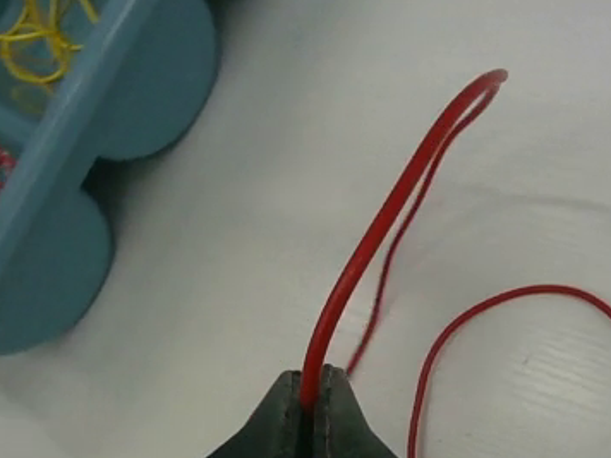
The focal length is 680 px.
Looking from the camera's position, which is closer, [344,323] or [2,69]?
[344,323]

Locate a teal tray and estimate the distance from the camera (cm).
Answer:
(155, 43), 33.6 cm

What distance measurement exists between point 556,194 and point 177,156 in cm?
21.3

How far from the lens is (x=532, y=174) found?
281 mm

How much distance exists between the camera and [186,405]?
1.094 feet

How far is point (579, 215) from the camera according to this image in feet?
0.87

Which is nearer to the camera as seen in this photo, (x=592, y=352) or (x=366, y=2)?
(x=592, y=352)

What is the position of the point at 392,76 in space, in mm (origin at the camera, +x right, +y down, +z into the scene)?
(42, -73, 335)

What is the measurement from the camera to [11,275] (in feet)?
1.06

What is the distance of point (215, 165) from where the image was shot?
1.232 feet

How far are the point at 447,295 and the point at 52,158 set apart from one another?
7.17 inches

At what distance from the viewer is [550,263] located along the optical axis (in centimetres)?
26.5

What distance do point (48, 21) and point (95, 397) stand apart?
25.9 cm

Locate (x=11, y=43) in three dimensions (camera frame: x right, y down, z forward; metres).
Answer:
(-0.197, -0.123, 0.476)

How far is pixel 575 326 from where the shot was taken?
251mm

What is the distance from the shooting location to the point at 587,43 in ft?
0.94

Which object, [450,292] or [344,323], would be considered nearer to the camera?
[450,292]

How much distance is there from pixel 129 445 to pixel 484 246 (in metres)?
0.20

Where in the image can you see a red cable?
(387,206)
